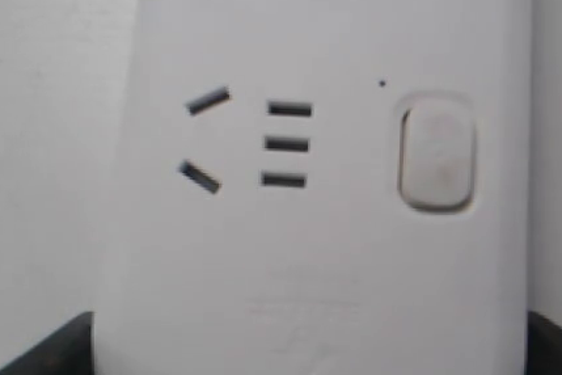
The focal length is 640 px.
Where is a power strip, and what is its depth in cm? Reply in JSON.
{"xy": [312, 298], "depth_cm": 10.1}
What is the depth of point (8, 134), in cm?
14.5
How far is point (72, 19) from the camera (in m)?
0.150
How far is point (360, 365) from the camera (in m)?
0.099
